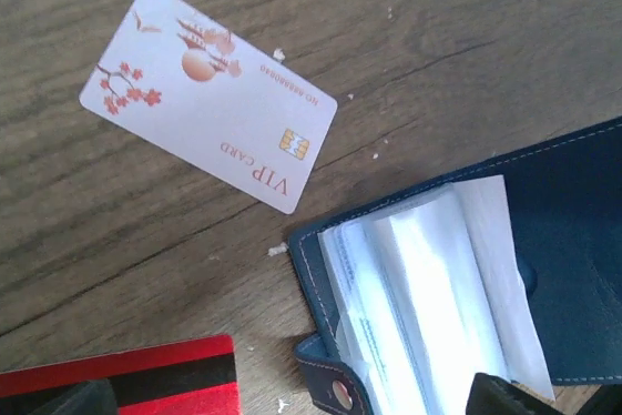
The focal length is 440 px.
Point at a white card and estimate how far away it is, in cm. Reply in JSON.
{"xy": [175, 78], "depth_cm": 15.8}
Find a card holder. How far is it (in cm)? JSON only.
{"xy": [571, 185], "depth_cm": 16.3}
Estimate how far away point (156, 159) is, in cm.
15.4
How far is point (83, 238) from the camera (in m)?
0.143
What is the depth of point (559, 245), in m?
0.172
